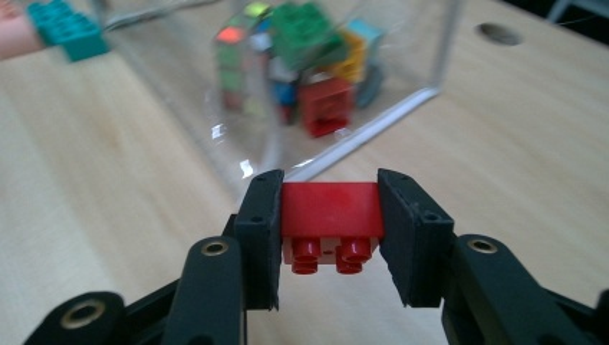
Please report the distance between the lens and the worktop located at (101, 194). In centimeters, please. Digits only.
18.5

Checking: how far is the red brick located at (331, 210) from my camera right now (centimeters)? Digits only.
9.2

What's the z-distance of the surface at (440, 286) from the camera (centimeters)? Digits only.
7.4

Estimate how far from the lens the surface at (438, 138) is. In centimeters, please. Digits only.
24.0

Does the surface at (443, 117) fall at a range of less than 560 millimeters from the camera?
yes

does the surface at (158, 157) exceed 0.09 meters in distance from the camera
yes

